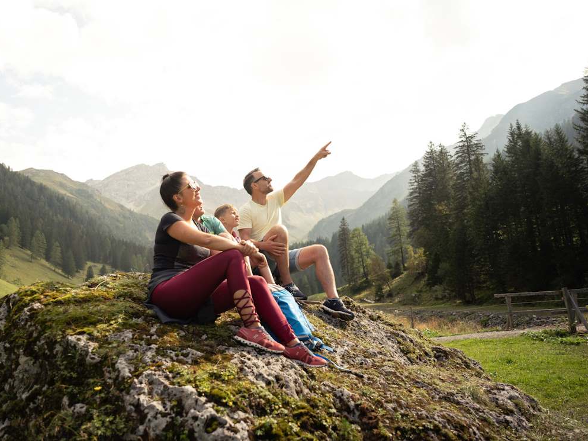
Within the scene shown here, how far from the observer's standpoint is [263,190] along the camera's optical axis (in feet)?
20.1

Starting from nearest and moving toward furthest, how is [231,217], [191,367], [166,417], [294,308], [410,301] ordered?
[166,417] → [191,367] → [294,308] → [231,217] → [410,301]

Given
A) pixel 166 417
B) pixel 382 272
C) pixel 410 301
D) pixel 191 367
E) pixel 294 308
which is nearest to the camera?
pixel 166 417

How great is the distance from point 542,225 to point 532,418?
37652mm

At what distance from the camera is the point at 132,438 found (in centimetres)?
231

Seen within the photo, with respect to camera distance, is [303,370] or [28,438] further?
[303,370]

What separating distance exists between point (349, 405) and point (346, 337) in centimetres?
217

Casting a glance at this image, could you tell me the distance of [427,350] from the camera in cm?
640

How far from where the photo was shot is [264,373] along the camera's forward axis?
9.99 feet

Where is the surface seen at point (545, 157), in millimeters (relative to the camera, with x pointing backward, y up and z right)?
(-35396, 6077, 24105)

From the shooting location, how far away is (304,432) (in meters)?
2.57

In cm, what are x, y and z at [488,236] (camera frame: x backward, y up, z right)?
(-3908, -172, 2071)

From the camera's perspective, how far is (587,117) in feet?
118

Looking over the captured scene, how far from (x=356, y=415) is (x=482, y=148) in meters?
52.6

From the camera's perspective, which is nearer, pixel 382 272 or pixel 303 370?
pixel 303 370

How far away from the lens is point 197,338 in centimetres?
351

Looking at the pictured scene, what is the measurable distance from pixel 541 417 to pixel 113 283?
5.25 metres

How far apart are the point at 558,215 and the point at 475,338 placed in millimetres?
26134

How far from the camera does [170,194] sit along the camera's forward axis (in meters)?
4.06

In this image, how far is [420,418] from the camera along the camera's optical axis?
3.12m

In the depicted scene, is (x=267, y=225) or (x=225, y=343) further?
(x=267, y=225)

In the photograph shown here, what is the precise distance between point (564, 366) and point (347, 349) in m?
7.58

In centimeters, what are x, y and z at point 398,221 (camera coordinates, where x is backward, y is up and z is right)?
(-6704, -24, 1926)
